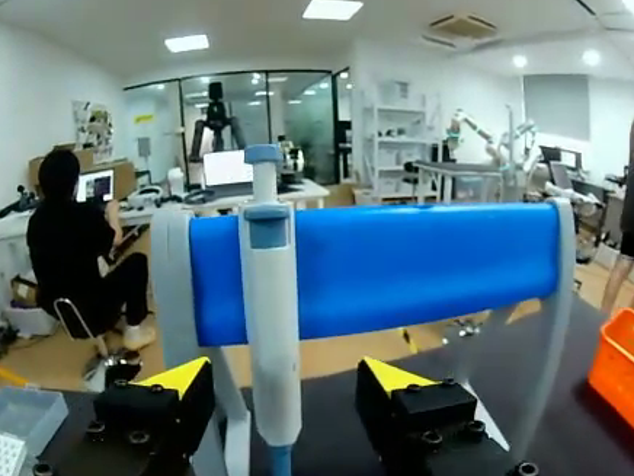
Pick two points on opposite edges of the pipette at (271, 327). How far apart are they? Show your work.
Physical span: about 2.3 cm
Edges: (246, 328), (298, 326)
Span in the image = sqrt((298 - 246)^2 + (328 - 326)^2) = 52 px
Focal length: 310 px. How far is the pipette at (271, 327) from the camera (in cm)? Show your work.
Depth = focal length * physical span / span in the image = 310 * 2.3 / 52 = 13.7 cm
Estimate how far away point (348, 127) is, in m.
5.503
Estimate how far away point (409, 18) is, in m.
2.817
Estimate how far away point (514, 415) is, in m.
0.265
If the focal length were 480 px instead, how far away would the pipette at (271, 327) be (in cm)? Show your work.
Depth = focal length * physical span / span in the image = 480 * 2.3 / 52 = 21.2 cm
